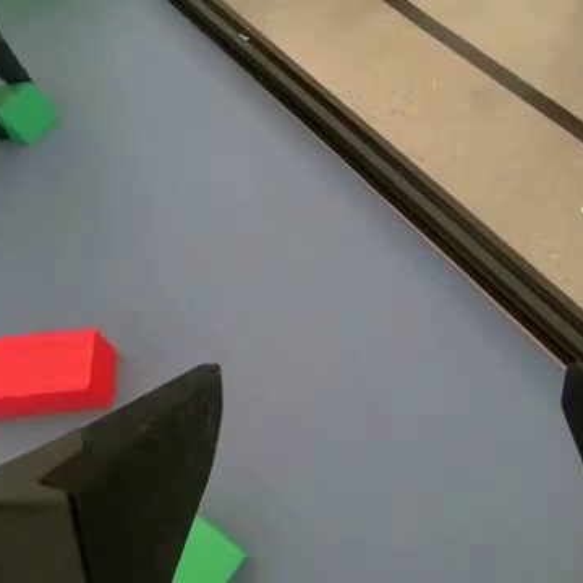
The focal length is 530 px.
| lens-to-small green block located at x=18, y=104 distance (centimeters) | 32 |
| the small green block located at x=18, y=104 lateral position vs fingertips (centimeters) | left: 21 |
| Cam view up-or-down from the tool axis for the small green block located at x=18, y=104 | up |
